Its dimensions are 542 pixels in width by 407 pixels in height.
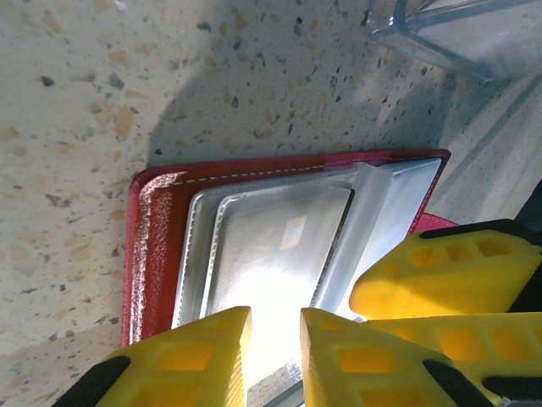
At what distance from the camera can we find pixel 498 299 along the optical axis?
0.388 ft

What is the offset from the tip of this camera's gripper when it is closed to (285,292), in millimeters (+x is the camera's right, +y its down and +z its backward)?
(4, -2, -26)

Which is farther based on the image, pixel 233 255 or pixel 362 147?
pixel 362 147

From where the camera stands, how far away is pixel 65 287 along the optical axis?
69 mm

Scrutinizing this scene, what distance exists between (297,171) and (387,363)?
0.173 feet

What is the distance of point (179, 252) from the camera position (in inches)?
3.08

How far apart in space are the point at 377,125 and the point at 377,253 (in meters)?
0.056

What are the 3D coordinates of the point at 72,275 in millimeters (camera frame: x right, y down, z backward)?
(-42, 15, -69)

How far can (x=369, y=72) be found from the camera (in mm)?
100

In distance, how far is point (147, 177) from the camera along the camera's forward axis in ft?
0.215

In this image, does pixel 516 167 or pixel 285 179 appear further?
pixel 516 167

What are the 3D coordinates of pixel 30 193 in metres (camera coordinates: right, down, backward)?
(-0.041, -0.002, -0.056)

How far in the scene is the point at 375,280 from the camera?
0.119 meters

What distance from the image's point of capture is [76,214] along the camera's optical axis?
63 millimetres

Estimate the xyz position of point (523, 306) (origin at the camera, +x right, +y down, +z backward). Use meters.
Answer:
(0.092, 0.037, -0.118)

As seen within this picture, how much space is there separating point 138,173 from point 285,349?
112mm

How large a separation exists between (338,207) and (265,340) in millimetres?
60

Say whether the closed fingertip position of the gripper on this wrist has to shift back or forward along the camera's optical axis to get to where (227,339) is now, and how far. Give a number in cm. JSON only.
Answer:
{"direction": "back", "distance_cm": 2.3}

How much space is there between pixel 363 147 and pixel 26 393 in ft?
0.391

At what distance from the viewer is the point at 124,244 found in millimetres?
74

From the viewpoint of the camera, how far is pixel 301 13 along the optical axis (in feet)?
0.242

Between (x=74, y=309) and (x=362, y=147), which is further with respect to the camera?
(x=362, y=147)

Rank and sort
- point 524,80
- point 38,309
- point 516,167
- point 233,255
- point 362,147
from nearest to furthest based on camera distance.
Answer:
point 38,309
point 233,255
point 362,147
point 524,80
point 516,167

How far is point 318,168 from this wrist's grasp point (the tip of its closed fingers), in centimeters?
4.7

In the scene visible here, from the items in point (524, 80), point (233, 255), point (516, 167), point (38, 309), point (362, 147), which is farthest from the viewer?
point (516, 167)

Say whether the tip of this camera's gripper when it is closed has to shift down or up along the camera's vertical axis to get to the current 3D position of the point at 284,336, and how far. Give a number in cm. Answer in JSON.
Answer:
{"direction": "down", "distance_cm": 2.1}

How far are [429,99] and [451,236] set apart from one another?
0.056 m
